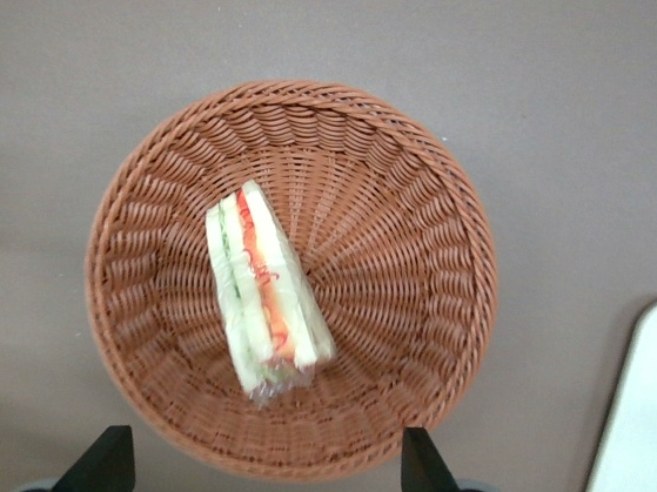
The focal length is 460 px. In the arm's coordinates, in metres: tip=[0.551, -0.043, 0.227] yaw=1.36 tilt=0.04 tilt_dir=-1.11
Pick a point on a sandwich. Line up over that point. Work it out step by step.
Sandwich: pixel (263, 289)
Spot straight below the gripper: (287, 348)
Gap right in the image ≈ -0.015 m
Gap up in the image ≈ 0.029 m
Image right, in the arm's axes = (cos(yaw), sin(yaw)) = (cos(1.36), sin(1.36)) = (0.209, 0.978)
Image up, in the arm's axes = (-sin(yaw), cos(yaw)) = (-0.978, 0.209)
Move = gap right * image right + gap up * image up = -0.015 * (0.209, 0.978) + 0.029 * (-0.978, 0.209) = (-0.031, -0.009) m
Goal = tip + move = (0.551, -0.043) + (-0.031, -0.009) = (0.520, -0.052) m
Distance to move = sqrt((-0.031)^2 + (-0.009)^2) = 0.032 m
Lined up before moving (within 0.02 m)? 0.032 >= 0.02, so no
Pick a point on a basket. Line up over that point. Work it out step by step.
Basket: pixel (420, 210)
Spot straight below the gripper: (287, 348)
Gap right in the image ≈ 0.095 m
Gap up in the image ≈ 0.075 m
Image right, in the arm's axes = (cos(yaw), sin(yaw)) = (cos(1.36), sin(1.36)) = (0.209, 0.978)
Image up, in the arm's axes = (-sin(yaw), cos(yaw)) = (-0.978, 0.209)
Move = gap right * image right + gap up * image up = 0.095 * (0.209, 0.978) + 0.075 * (-0.978, 0.209) = (-0.053, 0.109) m
Goal = tip + move = (0.551, -0.043) + (-0.053, 0.109) = (0.498, 0.066) m
Distance to move = sqrt((-0.053)^2 + 0.109^2) = 0.121 m
Lined up before moving (within 0.02 m)? 0.121 >= 0.02, so no
